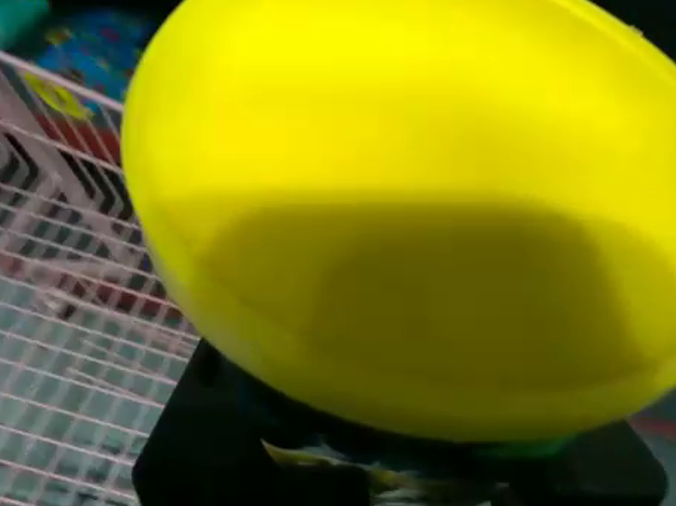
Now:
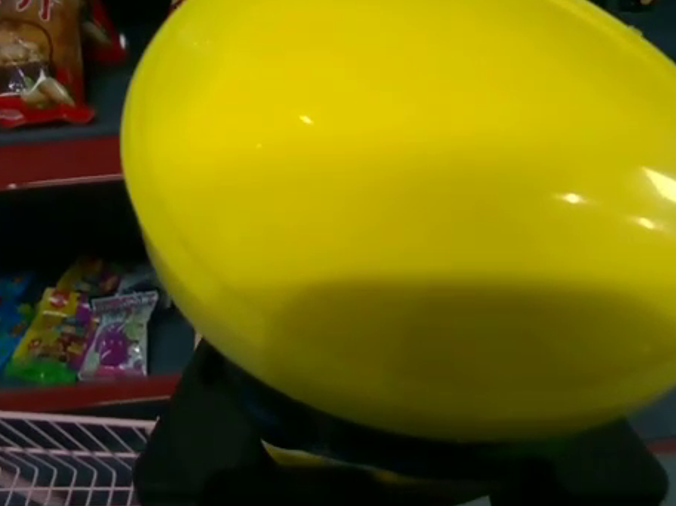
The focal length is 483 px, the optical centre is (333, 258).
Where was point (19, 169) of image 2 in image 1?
out of view
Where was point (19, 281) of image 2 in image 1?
[139, 23]
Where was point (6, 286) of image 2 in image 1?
[125, 25]
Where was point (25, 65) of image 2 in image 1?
out of view
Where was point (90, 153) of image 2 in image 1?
out of view
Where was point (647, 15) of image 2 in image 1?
out of view
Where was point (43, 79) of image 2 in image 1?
out of view
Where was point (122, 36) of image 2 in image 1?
out of view
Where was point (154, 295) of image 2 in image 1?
hidden
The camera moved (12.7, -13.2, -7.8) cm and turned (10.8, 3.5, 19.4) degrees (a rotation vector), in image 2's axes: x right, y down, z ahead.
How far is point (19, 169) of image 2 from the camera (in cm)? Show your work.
Match in image 1: out of view, so can't triangulate
Depth by eye ≈ 43.4 cm
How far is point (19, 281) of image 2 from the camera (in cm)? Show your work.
Match in image 1: (139, 23)
Lens distortion: small
Corrected for the turn = (139, 23) rotated by (-10.8, -3.5, -19.4) degrees = (66, 199)
Shift in y = 199 − 281 = -82 px
Pixels from centre = 199 − 258 = -59 px
Depth = (focal length × move down − pixels from centre × move ahead) / shift = (483 × (-13.2) − (-59) × (-7.8)) / (-82) = (-6375.6 − 460.2) / (-82) = -6835.8 / (-82) = 83.4 cm
